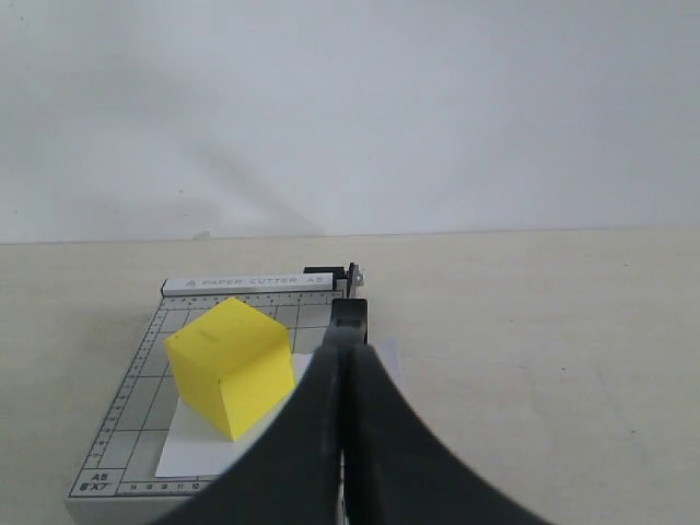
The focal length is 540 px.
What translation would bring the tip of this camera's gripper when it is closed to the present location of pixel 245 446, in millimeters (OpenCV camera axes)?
(-67, 111, 249)

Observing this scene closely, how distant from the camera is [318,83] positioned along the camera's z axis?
0.554m

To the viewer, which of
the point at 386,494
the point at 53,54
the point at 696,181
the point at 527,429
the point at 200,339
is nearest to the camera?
the point at 386,494

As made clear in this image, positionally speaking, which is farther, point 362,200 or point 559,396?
point 362,200

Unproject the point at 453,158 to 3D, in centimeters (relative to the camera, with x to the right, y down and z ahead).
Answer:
(11.9, -8.1, 59.2)

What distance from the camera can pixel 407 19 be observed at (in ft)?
1.689

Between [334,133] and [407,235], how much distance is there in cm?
15.3

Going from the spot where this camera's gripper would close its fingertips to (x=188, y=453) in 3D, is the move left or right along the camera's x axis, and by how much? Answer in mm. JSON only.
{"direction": "left", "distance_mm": 105}

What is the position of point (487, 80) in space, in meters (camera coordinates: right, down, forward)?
(0.143, -0.152, 0.543)

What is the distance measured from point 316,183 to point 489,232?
0.211 metres

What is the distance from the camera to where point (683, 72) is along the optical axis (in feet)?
1.731

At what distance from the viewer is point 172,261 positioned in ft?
2.063

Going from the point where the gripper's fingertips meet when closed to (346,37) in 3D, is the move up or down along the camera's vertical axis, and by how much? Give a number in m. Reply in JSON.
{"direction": "up", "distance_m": 0.223}

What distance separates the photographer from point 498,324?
19.95 inches

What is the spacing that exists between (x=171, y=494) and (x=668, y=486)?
329mm

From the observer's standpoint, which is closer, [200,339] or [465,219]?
[200,339]

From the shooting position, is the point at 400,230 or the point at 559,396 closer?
the point at 559,396

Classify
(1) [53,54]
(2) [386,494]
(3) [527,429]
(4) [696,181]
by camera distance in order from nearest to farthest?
(2) [386,494], (3) [527,429], (1) [53,54], (4) [696,181]

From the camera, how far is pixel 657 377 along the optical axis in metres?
0.445

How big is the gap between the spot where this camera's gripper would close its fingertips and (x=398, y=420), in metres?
0.036

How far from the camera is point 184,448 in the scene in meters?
0.370

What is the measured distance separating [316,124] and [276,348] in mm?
284

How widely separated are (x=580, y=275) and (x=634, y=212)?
121mm

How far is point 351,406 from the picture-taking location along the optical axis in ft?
0.318

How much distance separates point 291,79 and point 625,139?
1.156 ft

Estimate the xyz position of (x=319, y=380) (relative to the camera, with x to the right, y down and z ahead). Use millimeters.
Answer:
(-5, 27, 99)

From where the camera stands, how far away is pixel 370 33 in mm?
524
